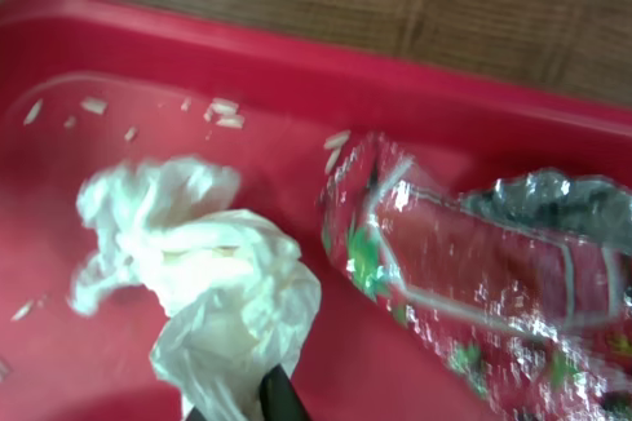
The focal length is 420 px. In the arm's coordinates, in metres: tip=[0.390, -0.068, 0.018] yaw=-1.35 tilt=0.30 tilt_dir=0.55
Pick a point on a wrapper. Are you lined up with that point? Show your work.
Wrapper: pixel (509, 283)
Going straight down, the gripper lands at: (259, 338)
Gap right in the picture: about 0.059 m
Gap up in the picture: about 0.022 m
Picture right, in the arm's axes = (cos(yaw), sin(yaw)) = (cos(-1.35), sin(-1.35)) = (0.219, -0.976)
Picture up, in the arm's axes = (-sin(yaw), cos(yaw)) = (0.976, 0.219)
Move = gap right * picture right + gap up * picture up = 0.059 * (0.219, -0.976) + 0.022 * (0.976, 0.219) = (0.034, -0.053) m
Goal = tip + move = (0.390, -0.068) + (0.034, -0.053) = (0.424, -0.121) m
Length of the move = sqrt(0.034^2 + (-0.053)^2) = 0.063 m
Lined up (within 0.02 m)? 0.063 >= 0.02, so no
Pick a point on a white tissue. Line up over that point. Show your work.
White tissue: pixel (208, 256)
Going straight down, the gripper lands at: (259, 338)
Gap right in the picture: about -0.011 m
Gap up in the picture: about 0.027 m
Picture right, in the arm's axes = (cos(yaw), sin(yaw)) = (cos(-1.35), sin(-1.35)) = (0.219, -0.976)
Picture up, in the arm's axes = (-sin(yaw), cos(yaw)) = (0.976, 0.219)
Move = gap right * picture right + gap up * picture up = -0.011 * (0.219, -0.976) + 0.027 * (0.976, 0.219) = (0.024, 0.017) m
Goal = tip + move = (0.390, -0.068) + (0.024, 0.017) = (0.414, -0.051) m
Length of the move = sqrt(0.024^2 + 0.017^2) = 0.029 m
Already lined up (within 0.02 m)? 0.029 >= 0.02, so no
